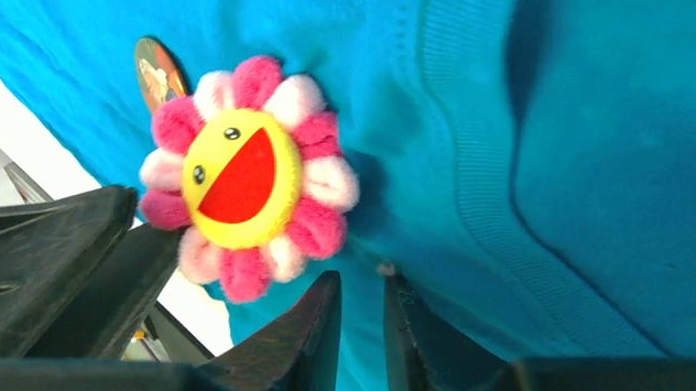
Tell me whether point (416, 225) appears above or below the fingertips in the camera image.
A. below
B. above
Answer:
B
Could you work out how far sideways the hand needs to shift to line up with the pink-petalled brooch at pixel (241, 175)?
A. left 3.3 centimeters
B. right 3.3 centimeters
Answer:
A
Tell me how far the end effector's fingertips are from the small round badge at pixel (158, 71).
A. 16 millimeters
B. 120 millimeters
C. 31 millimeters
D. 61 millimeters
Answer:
B
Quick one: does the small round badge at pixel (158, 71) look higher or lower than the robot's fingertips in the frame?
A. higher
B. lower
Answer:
A
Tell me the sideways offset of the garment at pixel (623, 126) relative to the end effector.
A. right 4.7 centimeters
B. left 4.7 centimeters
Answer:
A
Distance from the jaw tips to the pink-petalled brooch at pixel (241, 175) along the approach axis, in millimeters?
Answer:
15 millimeters.
